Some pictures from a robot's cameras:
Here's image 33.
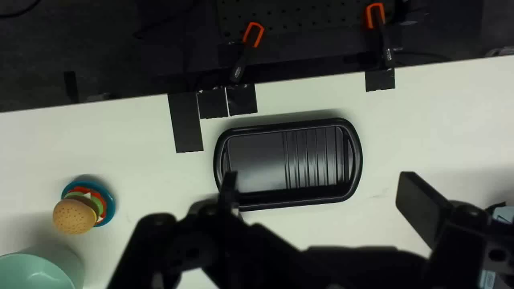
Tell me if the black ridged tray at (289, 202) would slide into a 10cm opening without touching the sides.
no
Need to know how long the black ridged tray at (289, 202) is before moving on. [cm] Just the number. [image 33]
26.3
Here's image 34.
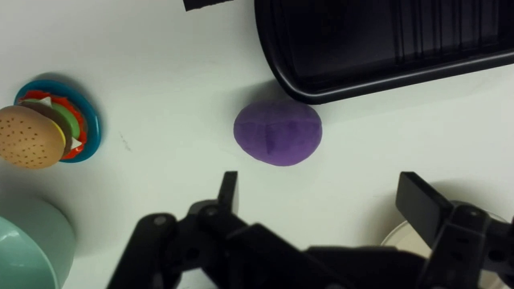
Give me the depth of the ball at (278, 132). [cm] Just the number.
25.3
